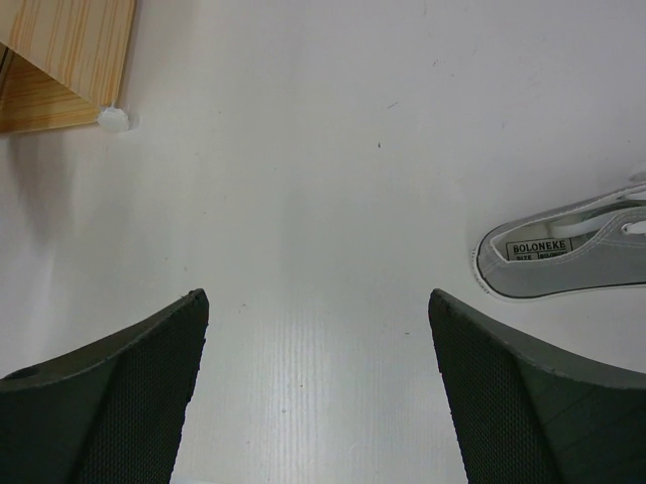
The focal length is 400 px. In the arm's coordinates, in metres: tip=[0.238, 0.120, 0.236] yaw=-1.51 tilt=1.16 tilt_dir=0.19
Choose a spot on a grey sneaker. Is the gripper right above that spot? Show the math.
Grey sneaker: at (581, 246)
Going straight down, the gripper lands at: (387, 329)
Error right in the image ≈ 0.147 m
Error up in the image ≈ 0.050 m
Image right, in the arm's axes = (cos(yaw), sin(yaw)) = (cos(-1.51), sin(-1.51)) = (0.061, -0.998)
Image up, in the arm's axes = (-sin(yaw), cos(yaw)) = (0.998, 0.061)
Move = error right × image right + error up × image up = 0.147 × (0.061, -0.998) + 0.050 × (0.998, 0.061) = (0.059, -0.144) m
New position = tip + move = (0.238, 0.120) + (0.059, -0.144) = (0.297, -0.024) m
Length of the move = √(0.059² + (-0.144)²) = 0.156 m
Lined up (within 0.02 m)? 0.156 ≥ 0.02, so no
